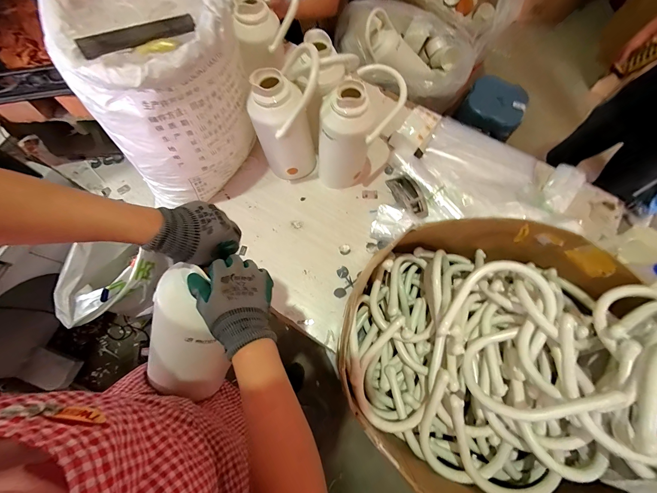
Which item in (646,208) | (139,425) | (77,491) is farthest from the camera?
(646,208)

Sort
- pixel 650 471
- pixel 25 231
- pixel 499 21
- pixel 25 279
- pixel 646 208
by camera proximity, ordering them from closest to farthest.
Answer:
pixel 25 231 < pixel 650 471 < pixel 25 279 < pixel 499 21 < pixel 646 208

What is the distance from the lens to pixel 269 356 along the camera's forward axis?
14.39 inches

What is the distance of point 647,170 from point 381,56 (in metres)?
1.238

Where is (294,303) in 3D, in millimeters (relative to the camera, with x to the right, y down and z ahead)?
(-107, 179, 886)

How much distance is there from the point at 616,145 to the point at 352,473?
198.9cm

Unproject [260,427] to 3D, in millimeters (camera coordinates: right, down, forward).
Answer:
(-79, 210, 330)

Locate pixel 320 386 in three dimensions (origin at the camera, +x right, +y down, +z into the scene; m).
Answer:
(-0.038, 0.661, 1.341)

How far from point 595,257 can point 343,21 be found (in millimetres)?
1472

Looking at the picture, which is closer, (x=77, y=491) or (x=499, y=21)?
(x=77, y=491)

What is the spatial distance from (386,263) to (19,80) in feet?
3.691

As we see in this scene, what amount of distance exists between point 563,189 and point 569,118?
1.574 meters

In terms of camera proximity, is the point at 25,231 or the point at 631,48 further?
the point at 631,48

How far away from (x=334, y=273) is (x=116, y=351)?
1321mm

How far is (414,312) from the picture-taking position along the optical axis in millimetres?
737

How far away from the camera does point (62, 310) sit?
3.404 feet

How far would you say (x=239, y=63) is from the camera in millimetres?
762

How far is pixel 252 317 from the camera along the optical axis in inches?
15.21

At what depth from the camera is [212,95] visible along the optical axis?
670 mm

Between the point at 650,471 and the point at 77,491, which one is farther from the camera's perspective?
the point at 650,471

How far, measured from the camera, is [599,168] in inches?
56.80

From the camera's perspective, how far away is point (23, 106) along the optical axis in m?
0.816

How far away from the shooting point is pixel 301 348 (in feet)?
4.804
